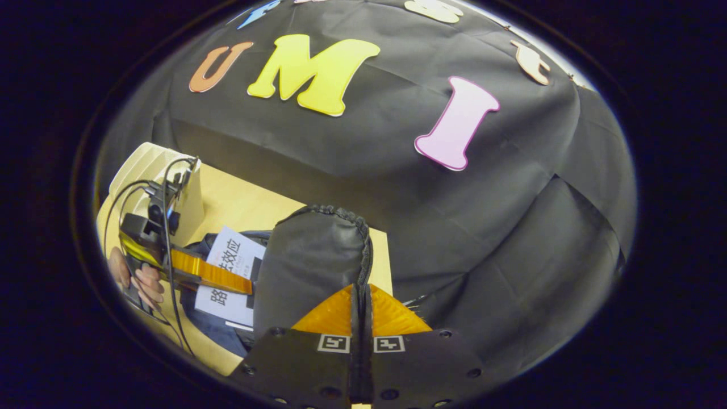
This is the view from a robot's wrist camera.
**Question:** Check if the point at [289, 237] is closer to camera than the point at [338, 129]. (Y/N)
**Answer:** Y

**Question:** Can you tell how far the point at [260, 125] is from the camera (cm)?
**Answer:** 46.8

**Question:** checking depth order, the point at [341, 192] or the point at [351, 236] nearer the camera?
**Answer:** point at [351, 236]

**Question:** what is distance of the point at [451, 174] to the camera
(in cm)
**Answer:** 50.0

